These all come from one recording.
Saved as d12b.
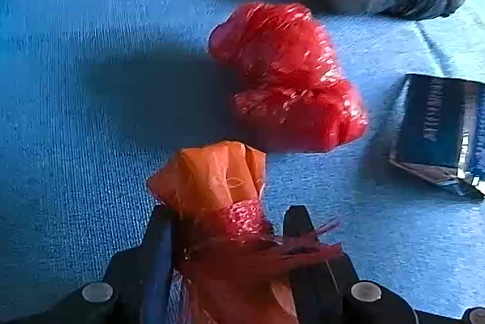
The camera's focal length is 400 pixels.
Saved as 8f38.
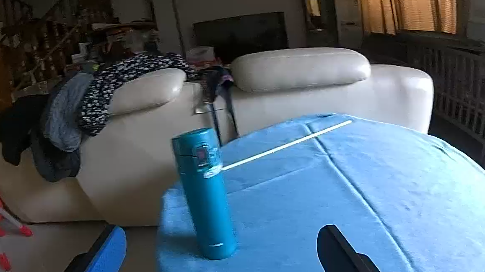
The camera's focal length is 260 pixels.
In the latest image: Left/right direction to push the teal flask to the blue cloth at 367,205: right.
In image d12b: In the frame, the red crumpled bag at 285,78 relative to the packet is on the left.
